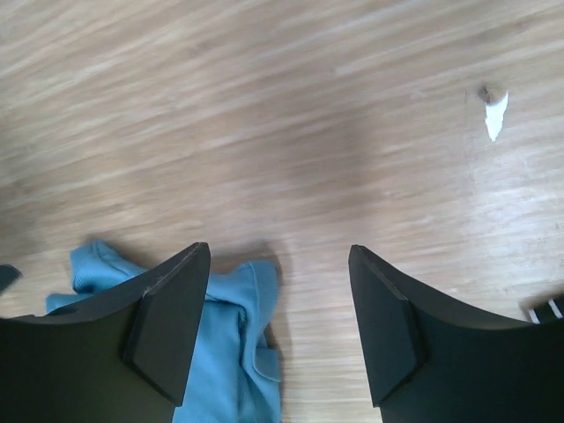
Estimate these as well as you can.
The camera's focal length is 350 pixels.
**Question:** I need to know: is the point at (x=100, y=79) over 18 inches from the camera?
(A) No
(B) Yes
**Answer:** A

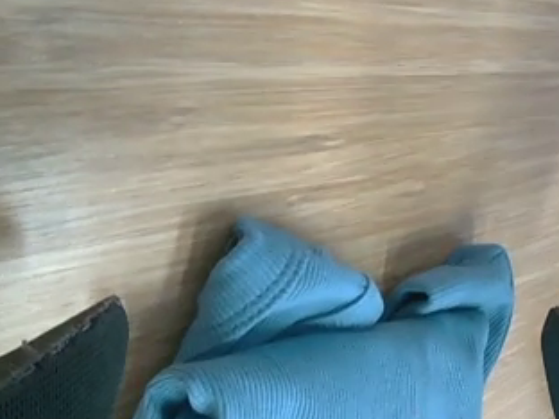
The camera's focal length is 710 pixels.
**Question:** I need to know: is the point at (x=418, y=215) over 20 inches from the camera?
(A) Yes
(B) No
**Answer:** B

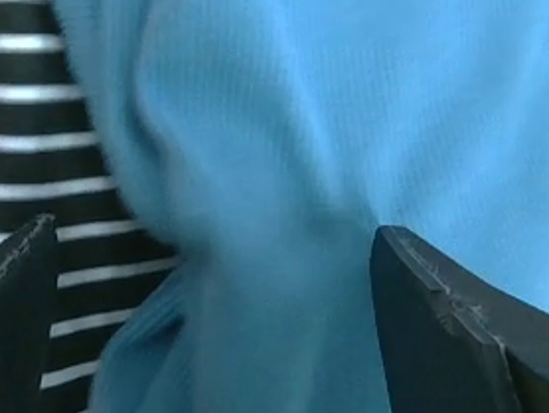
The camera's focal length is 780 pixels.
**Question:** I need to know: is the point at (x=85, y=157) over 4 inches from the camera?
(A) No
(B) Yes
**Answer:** B

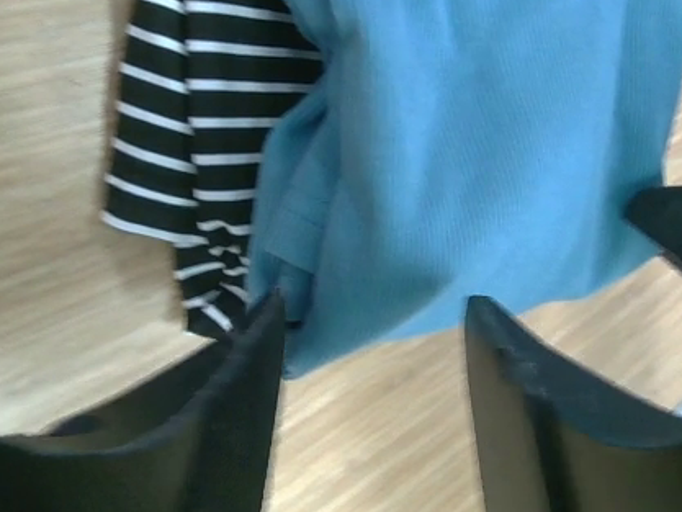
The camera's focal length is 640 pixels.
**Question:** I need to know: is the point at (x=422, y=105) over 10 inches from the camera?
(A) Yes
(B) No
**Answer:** B

